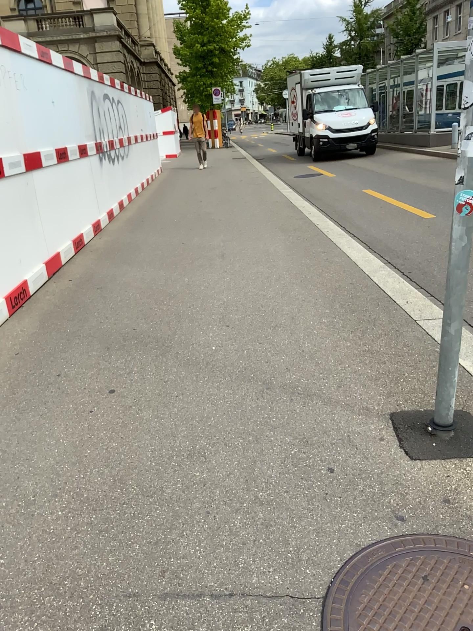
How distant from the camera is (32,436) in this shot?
2.41 m

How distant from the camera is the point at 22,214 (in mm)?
4516

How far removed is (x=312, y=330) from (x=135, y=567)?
81.3 inches

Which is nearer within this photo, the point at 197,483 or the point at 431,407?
the point at 197,483

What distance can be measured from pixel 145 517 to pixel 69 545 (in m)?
0.27

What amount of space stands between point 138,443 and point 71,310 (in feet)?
6.55

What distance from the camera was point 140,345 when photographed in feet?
11.0

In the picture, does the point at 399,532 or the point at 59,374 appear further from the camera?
the point at 59,374

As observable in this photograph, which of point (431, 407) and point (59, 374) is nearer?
point (431, 407)

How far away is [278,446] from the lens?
226 centimetres

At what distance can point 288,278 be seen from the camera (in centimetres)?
457

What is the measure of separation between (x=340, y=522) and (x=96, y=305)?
2.82 metres

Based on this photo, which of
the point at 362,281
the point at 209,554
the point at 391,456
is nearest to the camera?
the point at 209,554

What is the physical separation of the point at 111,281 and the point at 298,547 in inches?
135

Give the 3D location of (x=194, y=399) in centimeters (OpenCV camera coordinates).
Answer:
(-22, 43, 266)

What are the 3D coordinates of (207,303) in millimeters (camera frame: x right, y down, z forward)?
(-234, -80, 4047)

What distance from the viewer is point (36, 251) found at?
184 inches

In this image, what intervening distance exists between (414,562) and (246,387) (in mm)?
1274

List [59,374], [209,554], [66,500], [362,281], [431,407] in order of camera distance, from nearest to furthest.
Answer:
[209,554]
[66,500]
[431,407]
[59,374]
[362,281]

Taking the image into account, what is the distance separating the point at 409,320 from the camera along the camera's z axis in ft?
11.8

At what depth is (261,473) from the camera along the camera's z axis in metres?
2.10

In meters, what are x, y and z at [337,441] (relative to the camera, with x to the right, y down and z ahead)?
(0.43, 0.55, 2.28)

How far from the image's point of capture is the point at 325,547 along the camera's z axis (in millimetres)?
1732
